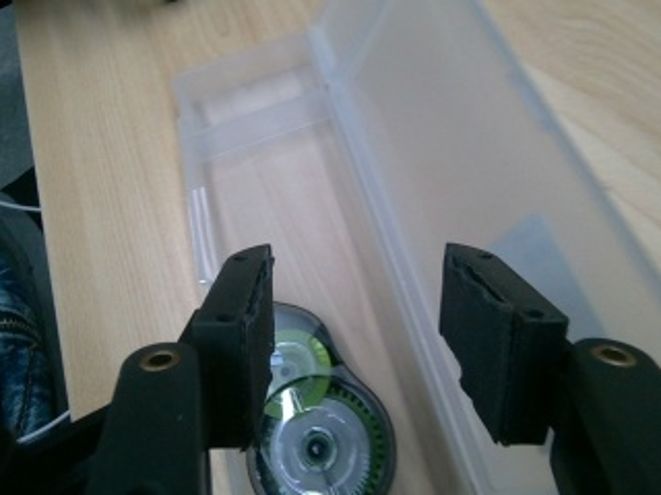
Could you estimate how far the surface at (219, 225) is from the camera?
20.1 centimeters from the camera.
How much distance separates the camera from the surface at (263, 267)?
Approximately 9.2 centimeters.
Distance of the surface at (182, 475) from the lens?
Maybe 4.7 centimeters.
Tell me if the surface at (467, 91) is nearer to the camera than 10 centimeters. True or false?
false
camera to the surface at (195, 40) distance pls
It's about 25.7 centimeters away.
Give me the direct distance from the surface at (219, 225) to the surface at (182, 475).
Just about 16.2 centimeters.
